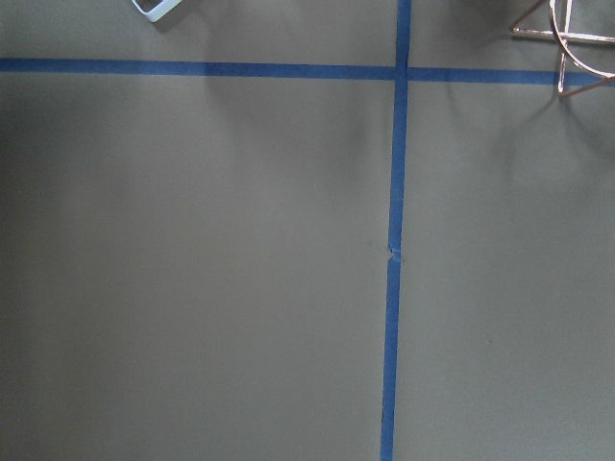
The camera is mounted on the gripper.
Operator: How much distance separates the camera from the point at x=471, y=249? Roughly is fine. Don't use digits.
Robot: Thirty-four centimetres
Operator: how far away is the point at x=322, y=303 from the camera in this shot
Roughly is fine. Don't use digits.
Robot: Thirty-five centimetres
Operator: Need depth of the point at x=197, y=389 from the camera. Roughly is fine. Don't use digits.
Robot: Thirty-five centimetres
Operator: Is the point at x=531, y=231 less than 56 centimetres out from the lens? (Y/N)
Robot: Y
Operator: In this picture, how far from the camera is the point at x=279, y=127? Roughly is fine. Don't use digits.
Robot: Thirty-three centimetres
Operator: Can you tell how far the point at x=87, y=444 is from the camera? Roughly is fine. Don't use digits.
Robot: Thirty-six centimetres
